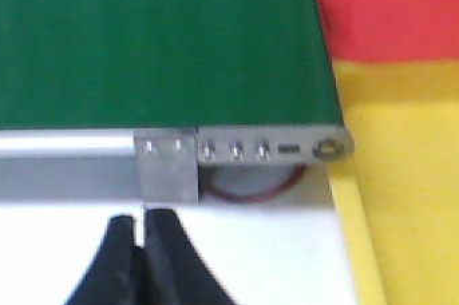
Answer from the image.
how much left or right till im lined up with the yellow plastic tray at (451, 193)
Tell me briefly. Answer: About 18 cm right, I think.
how far ahead of the gripper tips is the yellow plastic tray at (451, 193) along its axis
Tell me briefly. Answer: Around 24 cm forward.
